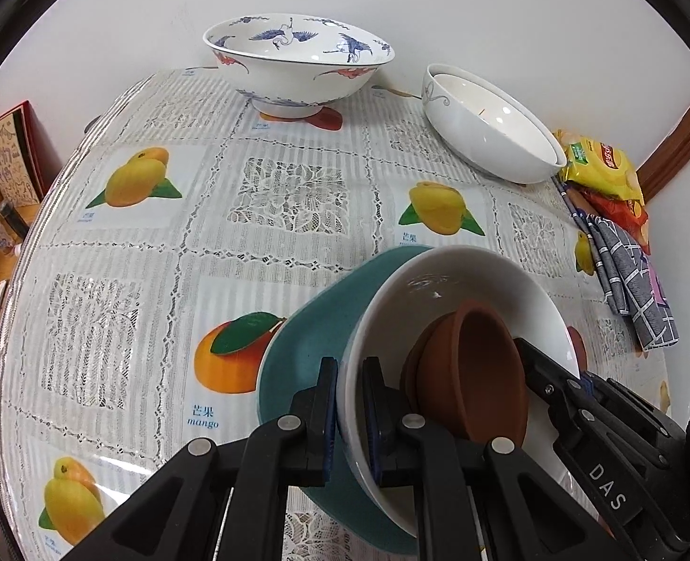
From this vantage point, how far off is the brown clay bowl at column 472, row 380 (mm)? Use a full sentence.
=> Looking through the camera, the brown clay bowl at column 472, row 380 is about 117 mm away.
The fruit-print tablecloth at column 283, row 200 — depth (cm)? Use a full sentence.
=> Relative to the camera, the fruit-print tablecloth at column 283, row 200 sits at a depth of 19 cm.
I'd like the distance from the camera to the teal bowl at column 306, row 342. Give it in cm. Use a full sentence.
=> The range from the camera to the teal bowl at column 306, row 342 is 12 cm.
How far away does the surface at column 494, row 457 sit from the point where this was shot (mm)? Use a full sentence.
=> The surface at column 494, row 457 has a depth from the camera of 58 mm.
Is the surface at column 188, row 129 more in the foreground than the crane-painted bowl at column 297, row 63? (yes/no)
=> no
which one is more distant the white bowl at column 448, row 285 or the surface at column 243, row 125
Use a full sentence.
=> Of the white bowl at column 448, row 285 and the surface at column 243, row 125, the one sitting further away is the surface at column 243, row 125.
